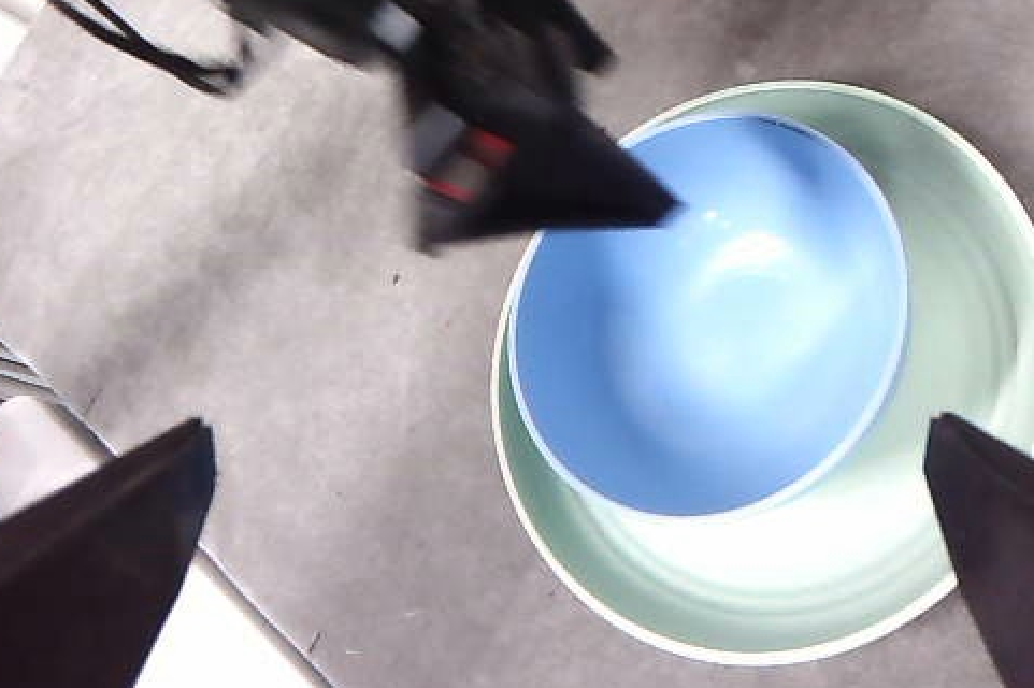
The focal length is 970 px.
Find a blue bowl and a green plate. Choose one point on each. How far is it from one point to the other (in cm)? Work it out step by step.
Blue bowl: pixel (704, 357), depth ≈ 35.9 cm
Green plate: pixel (807, 577), depth ≈ 31.5 cm
Offset in the image plane ≈ 7.0 cm
Depth offset = 35.9 - 31.5 = 4.4 cm
Straight-line distance = sqrt(offset in the image plane^2 + depth offset^2) = sqrt(7.0^2 + 4.4^2) = 8.3 cm
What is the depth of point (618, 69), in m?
0.440
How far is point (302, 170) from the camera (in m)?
0.526
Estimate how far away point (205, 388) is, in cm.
49.6
